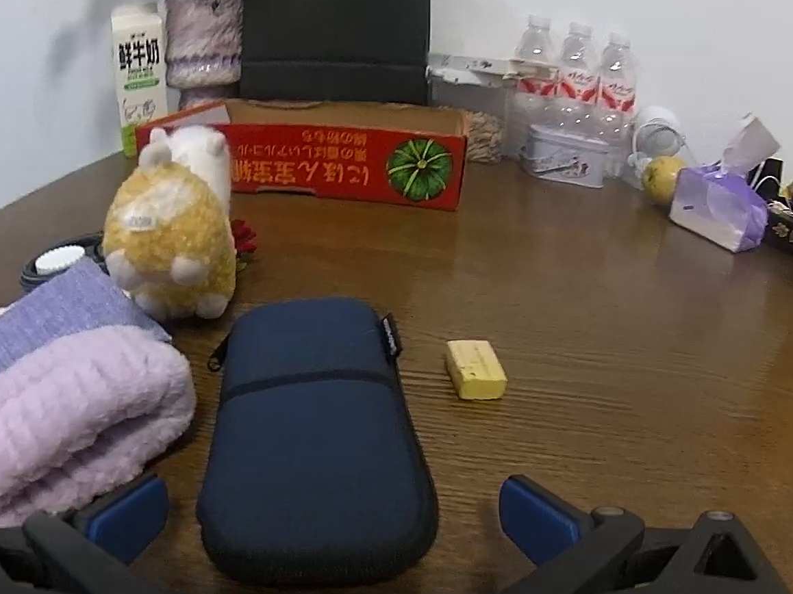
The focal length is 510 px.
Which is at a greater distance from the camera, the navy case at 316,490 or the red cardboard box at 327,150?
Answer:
the red cardboard box
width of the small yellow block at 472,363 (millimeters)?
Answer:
25 mm
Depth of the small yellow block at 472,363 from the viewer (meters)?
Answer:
0.225 m
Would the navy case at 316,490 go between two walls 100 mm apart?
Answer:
yes
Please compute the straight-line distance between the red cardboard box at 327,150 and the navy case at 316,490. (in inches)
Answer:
14.3 in
